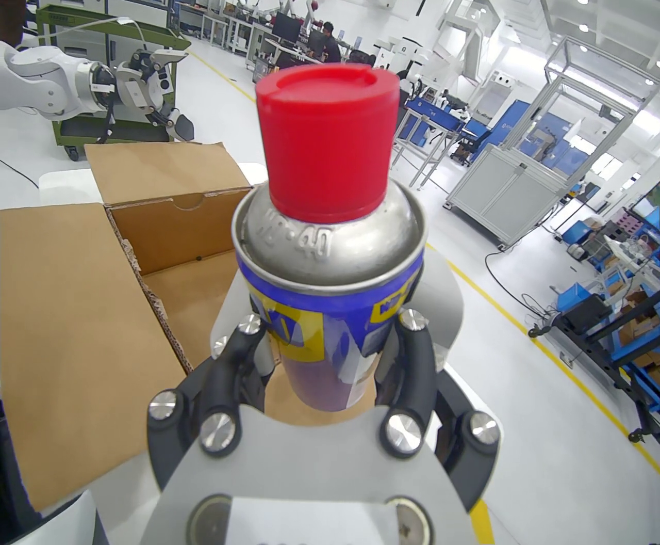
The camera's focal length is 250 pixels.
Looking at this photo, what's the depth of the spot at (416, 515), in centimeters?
about 4.5 centimeters
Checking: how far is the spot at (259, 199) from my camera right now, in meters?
about 0.079 meters
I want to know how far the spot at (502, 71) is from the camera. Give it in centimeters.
about 492.5 centimeters
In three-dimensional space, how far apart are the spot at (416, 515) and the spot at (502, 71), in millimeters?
about 7570 millimeters
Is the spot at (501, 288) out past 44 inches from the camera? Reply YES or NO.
YES
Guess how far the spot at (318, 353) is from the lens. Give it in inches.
about 3.6 inches
